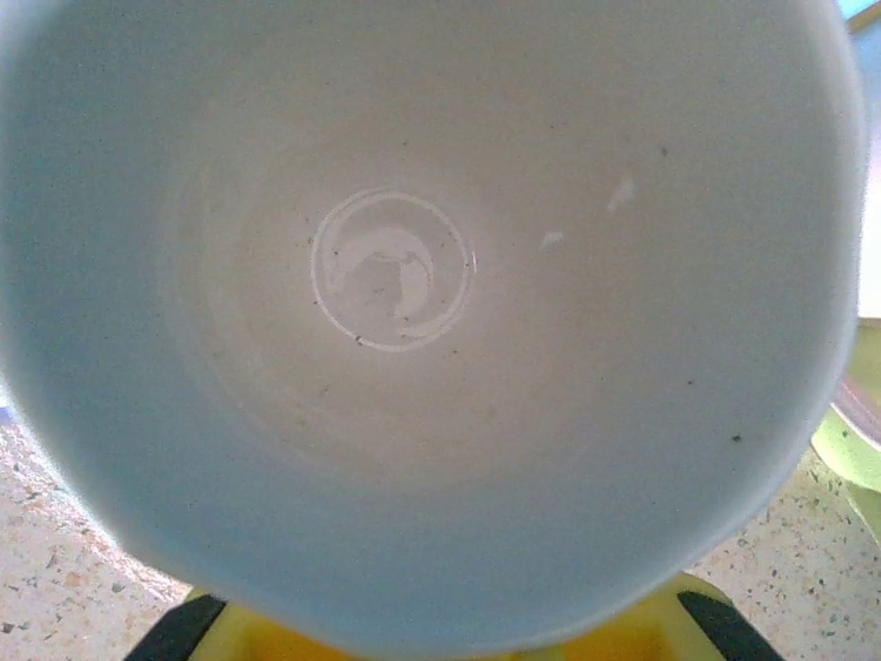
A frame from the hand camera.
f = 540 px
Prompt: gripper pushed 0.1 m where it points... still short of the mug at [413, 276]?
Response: no

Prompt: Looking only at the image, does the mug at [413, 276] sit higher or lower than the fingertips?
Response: higher

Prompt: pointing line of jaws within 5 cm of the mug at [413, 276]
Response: yes

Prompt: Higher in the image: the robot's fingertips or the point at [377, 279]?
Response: the point at [377, 279]

